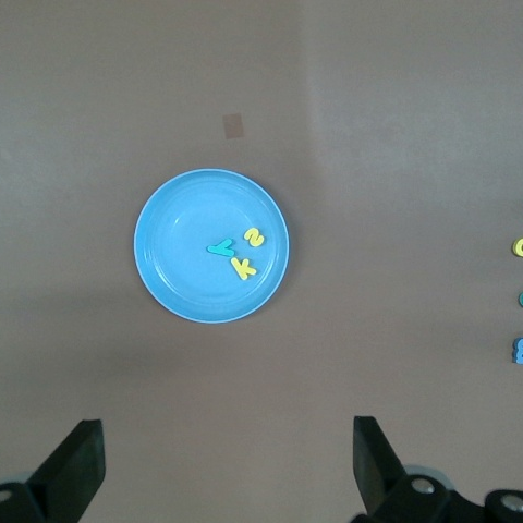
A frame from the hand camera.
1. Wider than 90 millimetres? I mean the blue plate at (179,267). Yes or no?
Yes
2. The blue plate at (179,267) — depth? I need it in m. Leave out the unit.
0.562
